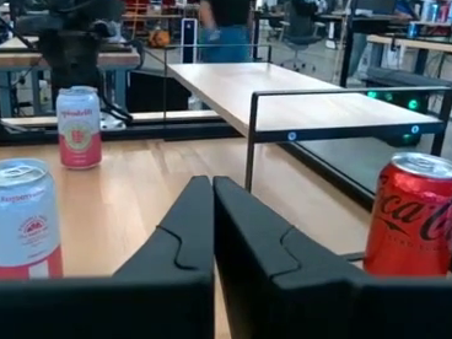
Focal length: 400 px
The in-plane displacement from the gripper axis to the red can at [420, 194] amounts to 18.6 centimeters to the right and 10.2 centimeters down.
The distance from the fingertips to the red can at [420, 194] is 27.8 centimeters.
